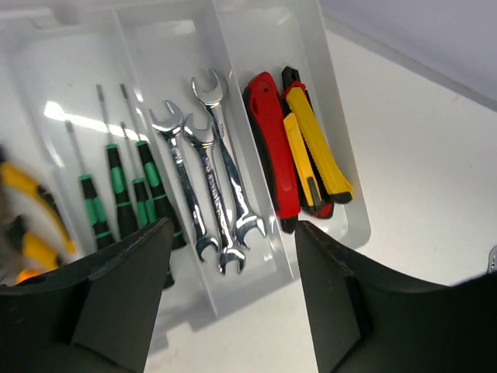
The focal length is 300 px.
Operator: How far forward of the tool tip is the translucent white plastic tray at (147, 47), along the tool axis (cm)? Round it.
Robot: Estimated 17 centimetres.
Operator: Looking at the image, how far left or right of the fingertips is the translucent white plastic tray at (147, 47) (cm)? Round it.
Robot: 8 centimetres to the left to line up with the translucent white plastic tray at (147, 47).
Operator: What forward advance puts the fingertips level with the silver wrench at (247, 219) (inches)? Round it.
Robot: 3 inches.
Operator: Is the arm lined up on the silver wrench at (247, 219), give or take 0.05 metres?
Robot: no
